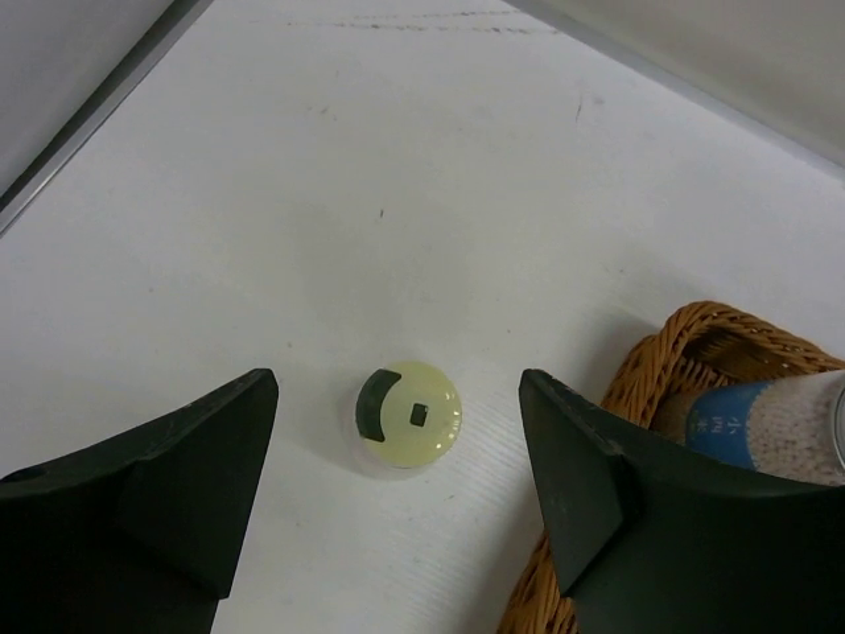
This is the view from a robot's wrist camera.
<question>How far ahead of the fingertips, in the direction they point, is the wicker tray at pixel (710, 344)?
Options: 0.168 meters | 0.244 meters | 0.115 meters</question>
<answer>0.115 meters</answer>
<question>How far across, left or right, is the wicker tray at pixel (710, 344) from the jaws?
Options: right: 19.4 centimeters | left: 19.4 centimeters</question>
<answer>right: 19.4 centimeters</answer>
